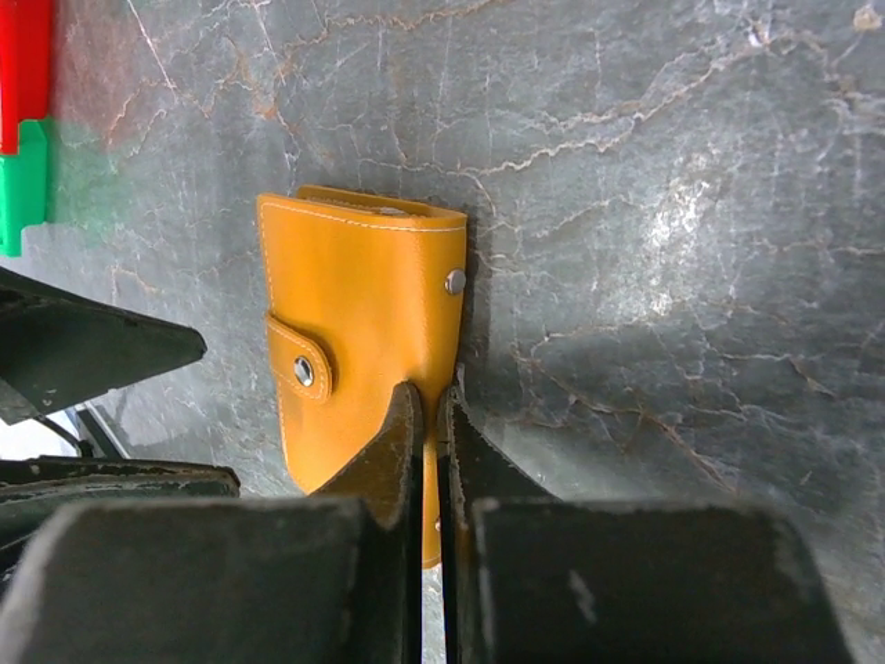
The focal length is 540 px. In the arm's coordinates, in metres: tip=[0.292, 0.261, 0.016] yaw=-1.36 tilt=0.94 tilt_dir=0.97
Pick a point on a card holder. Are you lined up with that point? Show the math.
Card holder: pixel (367, 320)
Spot straight below the gripper: (454, 389)
Error right in the picture ≈ -0.016 m
Error up in the picture ≈ 0.022 m
Picture right, in the arm's axes = (cos(yaw), sin(yaw)) = (cos(-1.36), sin(-1.36)) = (0.209, -0.978)
Picture up, in the arm's axes = (-sin(yaw), cos(yaw)) = (0.978, 0.209)
Move = error right * picture right + error up * picture up = -0.016 * (0.209, -0.978) + 0.022 * (0.978, 0.209) = (0.018, 0.020) m
Target = tip + move = (0.292, 0.261) + (0.018, 0.020) = (0.310, 0.281) m
Length of the move = sqrt(0.018^2 + 0.020^2) = 0.027 m
Lined up (within 0.02 m)? 0.027 >= 0.02, so no
